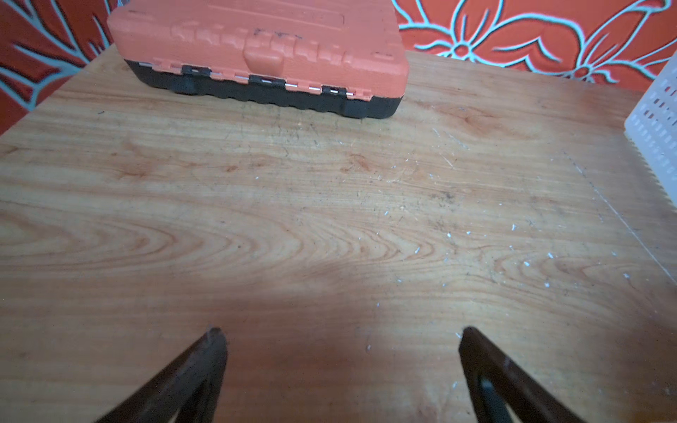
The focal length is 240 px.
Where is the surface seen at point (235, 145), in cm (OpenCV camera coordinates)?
(-9.5, -5.0, 21.1)

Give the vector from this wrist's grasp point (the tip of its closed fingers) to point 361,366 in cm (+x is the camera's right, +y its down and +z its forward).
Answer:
(1.1, 3.6, 4.0)

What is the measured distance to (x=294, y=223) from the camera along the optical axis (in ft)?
0.582

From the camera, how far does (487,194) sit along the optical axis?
222mm

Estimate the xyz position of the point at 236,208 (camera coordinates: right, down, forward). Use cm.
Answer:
(-7.9, 0.3, 17.7)

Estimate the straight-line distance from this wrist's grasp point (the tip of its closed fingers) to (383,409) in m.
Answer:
0.063

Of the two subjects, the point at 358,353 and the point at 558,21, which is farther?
the point at 558,21

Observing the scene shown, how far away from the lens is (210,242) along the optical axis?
0.161m

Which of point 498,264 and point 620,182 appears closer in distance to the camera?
point 498,264

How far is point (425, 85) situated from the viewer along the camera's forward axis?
318 mm

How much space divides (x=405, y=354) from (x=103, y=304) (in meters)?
0.175

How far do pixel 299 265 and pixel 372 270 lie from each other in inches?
1.98

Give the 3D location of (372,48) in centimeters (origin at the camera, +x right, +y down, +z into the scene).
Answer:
(2.9, -13.9, 22.6)

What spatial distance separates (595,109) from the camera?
35.1cm

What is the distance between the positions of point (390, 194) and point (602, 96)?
0.442 meters

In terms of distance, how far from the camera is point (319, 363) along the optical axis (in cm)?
13.3

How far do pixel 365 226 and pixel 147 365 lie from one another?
5.81 inches

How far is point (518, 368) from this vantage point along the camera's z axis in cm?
7.2

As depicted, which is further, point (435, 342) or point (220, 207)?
point (220, 207)

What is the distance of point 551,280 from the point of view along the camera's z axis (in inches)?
7.16

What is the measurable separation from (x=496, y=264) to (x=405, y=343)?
96mm

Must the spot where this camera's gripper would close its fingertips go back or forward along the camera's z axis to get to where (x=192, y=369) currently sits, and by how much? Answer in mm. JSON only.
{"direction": "back", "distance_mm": 19}

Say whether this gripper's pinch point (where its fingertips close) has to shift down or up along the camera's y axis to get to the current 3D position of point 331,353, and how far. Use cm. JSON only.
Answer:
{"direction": "down", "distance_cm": 2.9}

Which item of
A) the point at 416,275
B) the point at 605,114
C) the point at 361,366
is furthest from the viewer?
the point at 605,114

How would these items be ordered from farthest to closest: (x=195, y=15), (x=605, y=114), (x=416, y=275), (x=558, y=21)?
1. (x=558, y=21)
2. (x=605, y=114)
3. (x=195, y=15)
4. (x=416, y=275)

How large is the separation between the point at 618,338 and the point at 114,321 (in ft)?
1.046

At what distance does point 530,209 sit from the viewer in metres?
0.220
